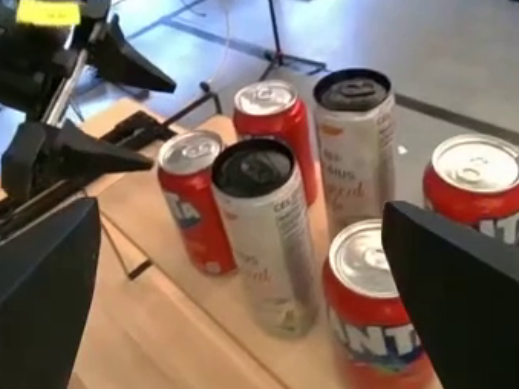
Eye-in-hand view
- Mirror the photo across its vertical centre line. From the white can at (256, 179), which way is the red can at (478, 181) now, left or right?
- left
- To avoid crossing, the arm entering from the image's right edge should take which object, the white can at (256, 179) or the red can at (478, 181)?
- the red can
